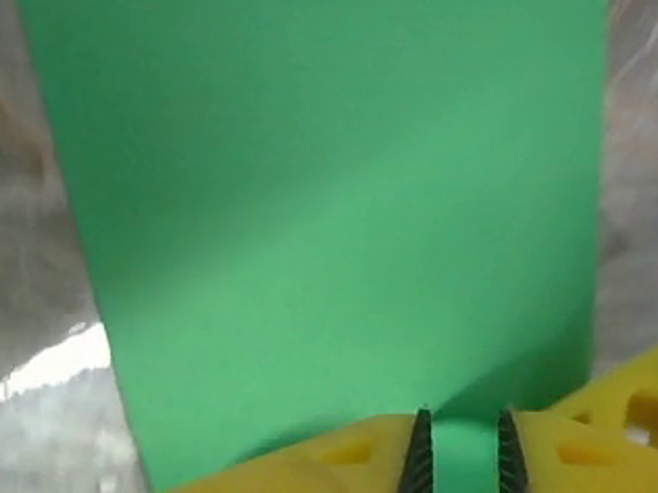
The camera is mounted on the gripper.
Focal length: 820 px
<question>For the log: distance between the point at (277, 96) and the point at (382, 223) (centimeters)? Answer in a sentence.</question>
<answer>The 3D distance between the point at (277, 96) and the point at (382, 223) comes to 2.9 centimeters.</answer>
<question>What depth would a depth sensor at the camera report for the point at (382, 223) (centimeters)? Answer in a sentence.</question>
<answer>As far as I can tell, the point at (382, 223) is 12.9 centimeters from the camera.</answer>
<question>How far back from the lens is the point at (155, 327) (centimeters)? Answer in a sentence.</question>
<answer>Seen from the camera, the point at (155, 327) lies at a depth of 11.4 centimeters.</answer>
